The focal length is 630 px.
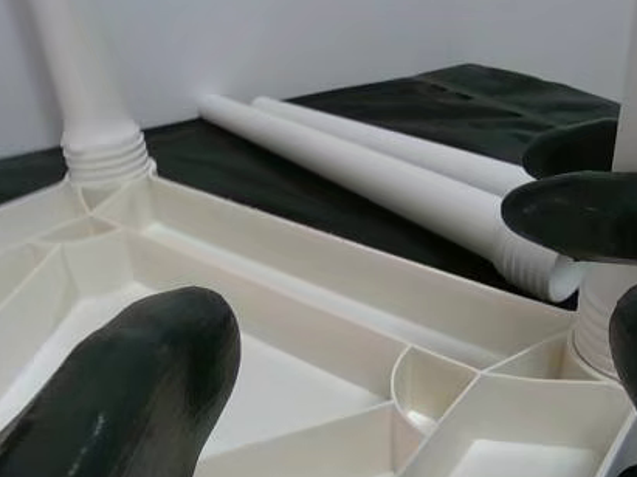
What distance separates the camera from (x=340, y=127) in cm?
51.6

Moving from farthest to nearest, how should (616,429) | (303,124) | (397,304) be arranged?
(303,124) > (397,304) > (616,429)

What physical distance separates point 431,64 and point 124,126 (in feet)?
1.637

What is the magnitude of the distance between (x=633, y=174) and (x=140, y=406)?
0.147 m

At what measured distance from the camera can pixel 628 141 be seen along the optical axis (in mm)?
181

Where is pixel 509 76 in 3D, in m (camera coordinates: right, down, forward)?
(0.246, -0.209, 0.803)

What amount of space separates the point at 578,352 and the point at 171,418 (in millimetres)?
194

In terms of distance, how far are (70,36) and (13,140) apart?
0.518 feet

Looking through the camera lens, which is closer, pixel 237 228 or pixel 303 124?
pixel 237 228

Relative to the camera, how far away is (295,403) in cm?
25.8

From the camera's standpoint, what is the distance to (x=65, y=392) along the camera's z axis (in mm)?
67

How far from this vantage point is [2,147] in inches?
20.82

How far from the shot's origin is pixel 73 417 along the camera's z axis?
6.4cm

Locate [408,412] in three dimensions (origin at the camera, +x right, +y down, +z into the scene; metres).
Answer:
(0.036, 0.069, 0.245)

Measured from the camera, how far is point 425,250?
382 millimetres

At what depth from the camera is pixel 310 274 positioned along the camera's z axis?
341mm

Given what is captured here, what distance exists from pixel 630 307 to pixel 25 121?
1.745 feet

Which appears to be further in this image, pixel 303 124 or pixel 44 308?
pixel 303 124

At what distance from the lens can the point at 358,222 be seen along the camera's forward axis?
419 millimetres

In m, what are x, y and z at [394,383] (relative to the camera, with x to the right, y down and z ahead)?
(0.030, 0.057, 0.242)

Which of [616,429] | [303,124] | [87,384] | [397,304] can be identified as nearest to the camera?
[87,384]

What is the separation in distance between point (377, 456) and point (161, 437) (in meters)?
0.165

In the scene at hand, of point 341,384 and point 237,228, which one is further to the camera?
point 237,228
